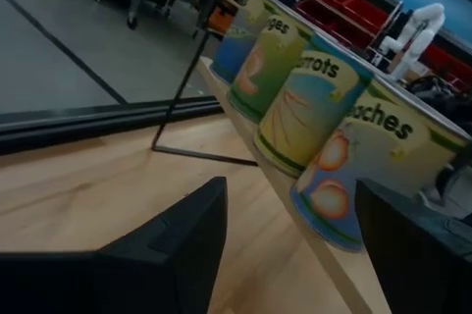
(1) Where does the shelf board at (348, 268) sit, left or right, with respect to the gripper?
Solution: Confirmed: right.
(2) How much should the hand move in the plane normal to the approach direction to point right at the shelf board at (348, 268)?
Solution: The gripper should go 3.8 centimeters to the right and 8.4 centimeters down.
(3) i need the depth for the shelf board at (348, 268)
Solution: That's 19.3 centimeters.
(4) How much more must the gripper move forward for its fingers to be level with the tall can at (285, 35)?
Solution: I'd say 19.0 centimeters.
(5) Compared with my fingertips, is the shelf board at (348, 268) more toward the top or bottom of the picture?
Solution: The shelf board at (348, 268) is closer to the bottom edge than the fingertips.
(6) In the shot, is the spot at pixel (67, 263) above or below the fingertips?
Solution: The spot at pixel (67, 263) appears below the fingertips in the shot.
